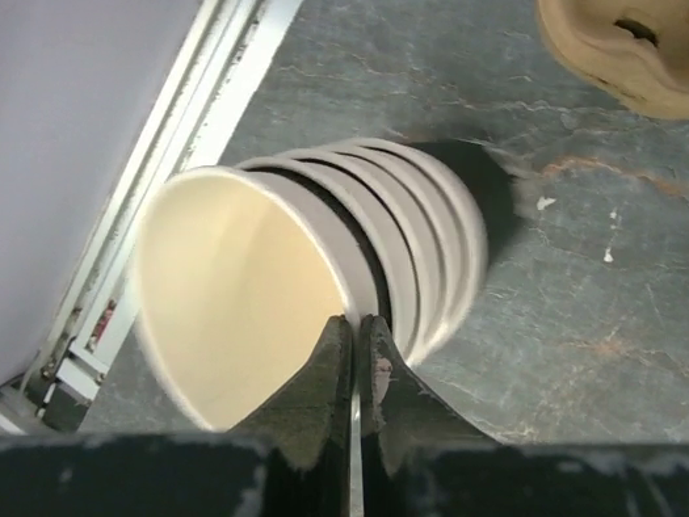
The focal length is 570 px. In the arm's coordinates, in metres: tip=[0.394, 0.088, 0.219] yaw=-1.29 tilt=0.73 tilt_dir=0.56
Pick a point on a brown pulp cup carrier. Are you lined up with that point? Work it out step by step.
Brown pulp cup carrier: at (681, 21)
Where the gripper would land if it went straight down: (442, 229)
Error right in the image: about 0.113 m
Error up in the image: about 0.106 m
Image right, in the arm's axes = (cos(yaw), sin(yaw)) = (cos(-1.29), sin(-1.29)) = (0.277, -0.961)
Image up, in the arm's axes = (-sin(yaw), cos(yaw)) = (0.961, 0.277)
Move = error right * image right + error up * image up = 0.113 * (0.277, -0.961) + 0.106 * (0.961, 0.277) = (0.133, -0.079) m
Goal = tip + move = (0.394, 0.088) + (0.133, -0.079) = (0.527, 0.009) m
Length of the move = sqrt(0.133^2 + (-0.079)^2) = 0.155 m
Lined up (within 0.02 m)? 0.155 >= 0.02, so no
